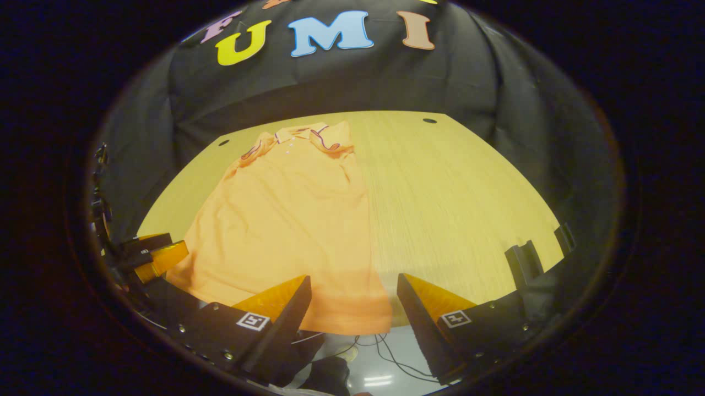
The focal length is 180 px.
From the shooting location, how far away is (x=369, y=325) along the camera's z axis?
151mm

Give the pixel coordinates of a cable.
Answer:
(394, 361)

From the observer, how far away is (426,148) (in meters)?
0.391

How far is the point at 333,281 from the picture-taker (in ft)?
0.631

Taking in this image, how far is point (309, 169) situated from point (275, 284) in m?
0.260

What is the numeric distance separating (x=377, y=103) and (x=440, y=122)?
0.280 metres

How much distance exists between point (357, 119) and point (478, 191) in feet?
1.580

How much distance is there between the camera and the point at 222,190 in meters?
0.315

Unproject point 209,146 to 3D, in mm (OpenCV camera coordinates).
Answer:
(-686, -305, 588)

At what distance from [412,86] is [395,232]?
2.307 ft

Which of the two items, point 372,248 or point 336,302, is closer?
point 336,302

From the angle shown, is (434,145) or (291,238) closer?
(291,238)

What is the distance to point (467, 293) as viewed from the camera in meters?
0.159

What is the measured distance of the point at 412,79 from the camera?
526 millimetres

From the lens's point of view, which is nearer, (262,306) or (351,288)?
(262,306)

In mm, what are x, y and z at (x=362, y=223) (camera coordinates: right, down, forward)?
(14, 33, 254)

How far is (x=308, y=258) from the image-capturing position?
0.707ft

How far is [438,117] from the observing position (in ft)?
1.850
